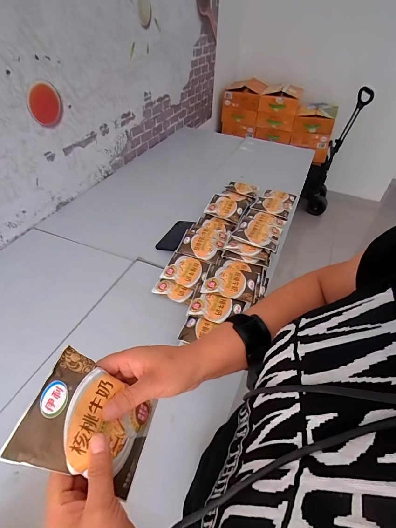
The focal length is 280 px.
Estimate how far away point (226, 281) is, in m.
0.711
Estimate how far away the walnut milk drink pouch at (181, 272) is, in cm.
78.5
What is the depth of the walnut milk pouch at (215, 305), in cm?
68.0
